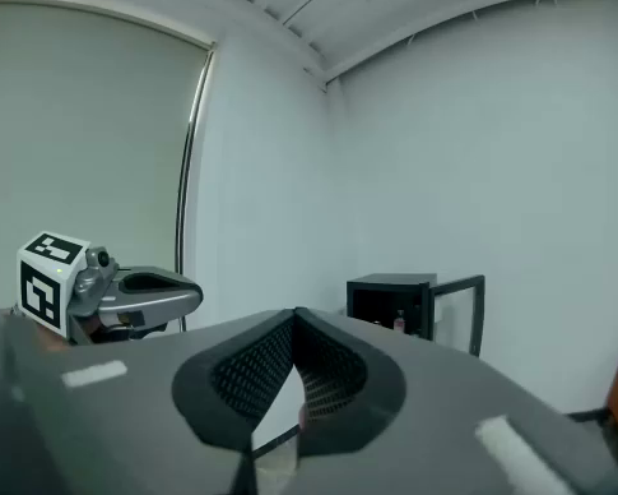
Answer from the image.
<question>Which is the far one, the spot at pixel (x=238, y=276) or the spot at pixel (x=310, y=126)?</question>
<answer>spot at pixel (x=310, y=126)</answer>
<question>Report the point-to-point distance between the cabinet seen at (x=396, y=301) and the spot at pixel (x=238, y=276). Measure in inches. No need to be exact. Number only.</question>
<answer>34</answer>
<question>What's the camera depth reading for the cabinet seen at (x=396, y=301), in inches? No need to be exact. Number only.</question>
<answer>42</answer>
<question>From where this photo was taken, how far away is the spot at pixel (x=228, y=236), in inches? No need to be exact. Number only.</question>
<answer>31</answer>
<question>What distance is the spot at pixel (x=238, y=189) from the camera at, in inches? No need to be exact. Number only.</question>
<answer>32</answer>
